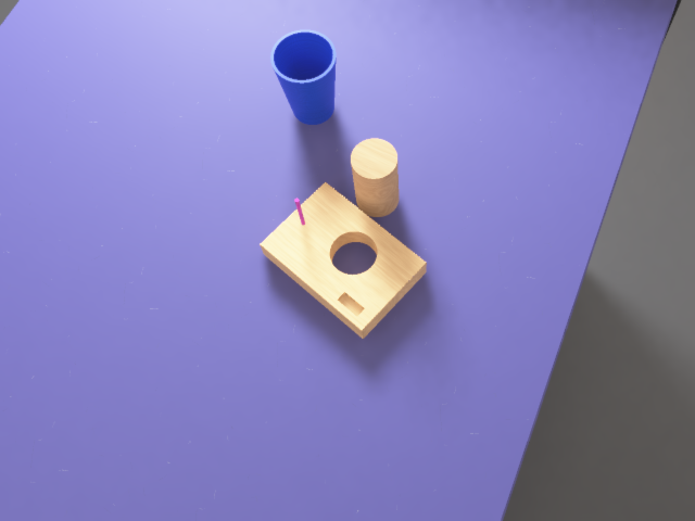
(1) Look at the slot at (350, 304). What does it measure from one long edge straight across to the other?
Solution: 1.1 centimetres
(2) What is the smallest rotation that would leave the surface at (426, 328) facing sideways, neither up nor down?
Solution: 90 degrees
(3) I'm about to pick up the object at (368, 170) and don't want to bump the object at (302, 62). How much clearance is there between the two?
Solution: 8.0 centimetres
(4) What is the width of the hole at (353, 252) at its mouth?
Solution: 4.7 centimetres
